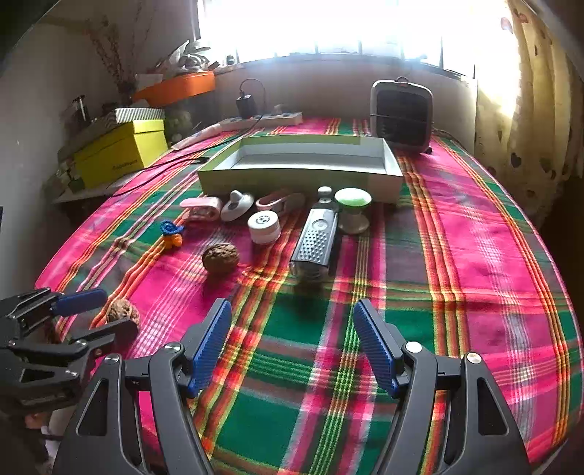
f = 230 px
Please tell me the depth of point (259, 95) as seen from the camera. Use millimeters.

637 millimeters

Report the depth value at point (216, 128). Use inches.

21.2 inches

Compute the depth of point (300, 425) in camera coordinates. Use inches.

3.6 inches

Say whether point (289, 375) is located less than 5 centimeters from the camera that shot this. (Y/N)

N

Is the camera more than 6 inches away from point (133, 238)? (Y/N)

Y

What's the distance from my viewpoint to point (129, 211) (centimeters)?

28.8 centimeters

